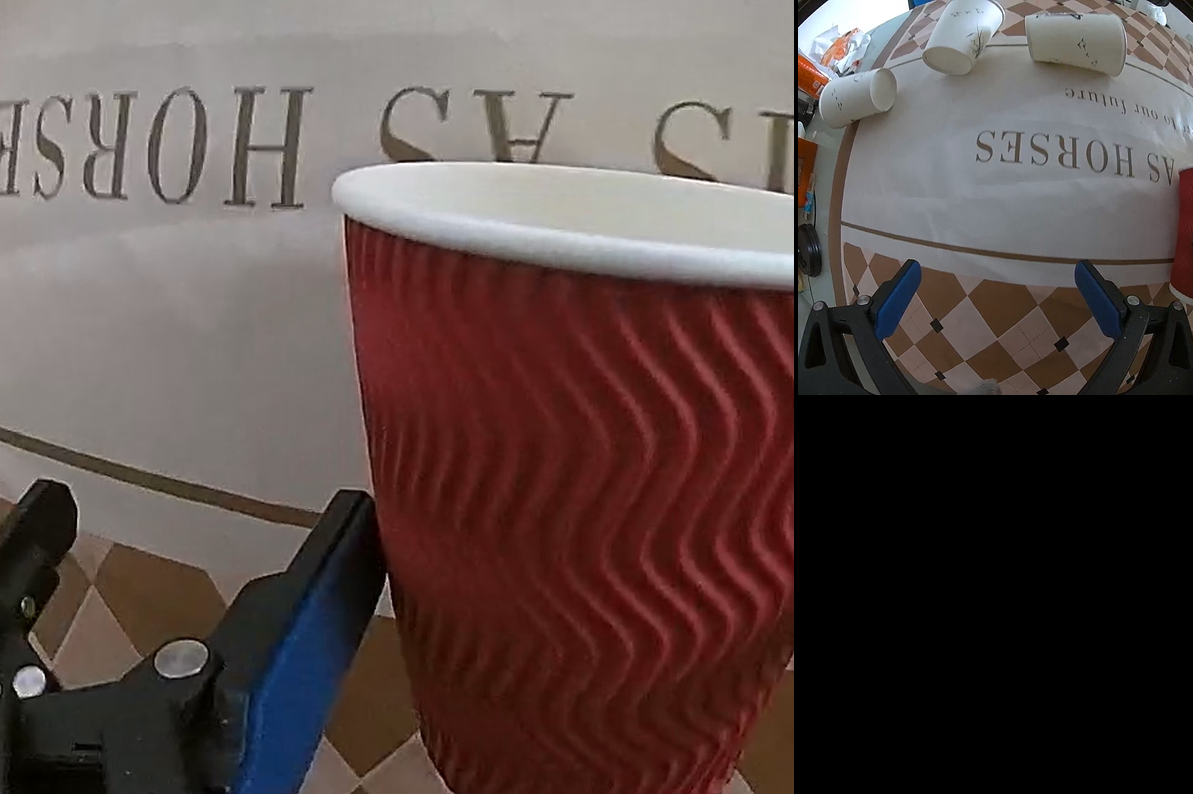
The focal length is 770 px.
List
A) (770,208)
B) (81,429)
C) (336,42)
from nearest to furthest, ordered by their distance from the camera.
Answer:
(770,208), (336,42), (81,429)

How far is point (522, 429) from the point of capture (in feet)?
0.261

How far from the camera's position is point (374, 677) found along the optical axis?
0.648ft

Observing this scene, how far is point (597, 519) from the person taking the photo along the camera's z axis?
8.1 centimetres

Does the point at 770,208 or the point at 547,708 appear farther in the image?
the point at 770,208

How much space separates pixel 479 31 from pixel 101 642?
217 mm

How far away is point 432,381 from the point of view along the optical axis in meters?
0.085

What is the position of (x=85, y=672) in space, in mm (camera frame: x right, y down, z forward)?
(-116, 97, 245)

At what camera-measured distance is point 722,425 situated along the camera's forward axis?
0.240 ft

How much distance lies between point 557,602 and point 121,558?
173 millimetres

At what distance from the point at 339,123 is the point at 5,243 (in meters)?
0.125

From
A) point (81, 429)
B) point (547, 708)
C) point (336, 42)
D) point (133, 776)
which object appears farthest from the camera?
point (81, 429)

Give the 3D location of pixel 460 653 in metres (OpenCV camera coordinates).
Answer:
(0.007, 0.035, 0.101)

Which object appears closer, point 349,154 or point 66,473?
point 349,154

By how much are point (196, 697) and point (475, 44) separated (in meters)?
0.137

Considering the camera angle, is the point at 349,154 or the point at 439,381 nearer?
the point at 439,381

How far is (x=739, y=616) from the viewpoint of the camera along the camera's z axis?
0.284 feet

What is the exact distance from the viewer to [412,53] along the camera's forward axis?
159 mm

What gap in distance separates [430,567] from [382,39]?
0.119 meters

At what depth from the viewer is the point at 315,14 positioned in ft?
0.544

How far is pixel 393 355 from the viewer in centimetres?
9.1

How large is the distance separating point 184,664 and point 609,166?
12.2 centimetres

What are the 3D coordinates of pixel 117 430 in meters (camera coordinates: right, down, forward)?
(-0.082, 0.011, 0.212)
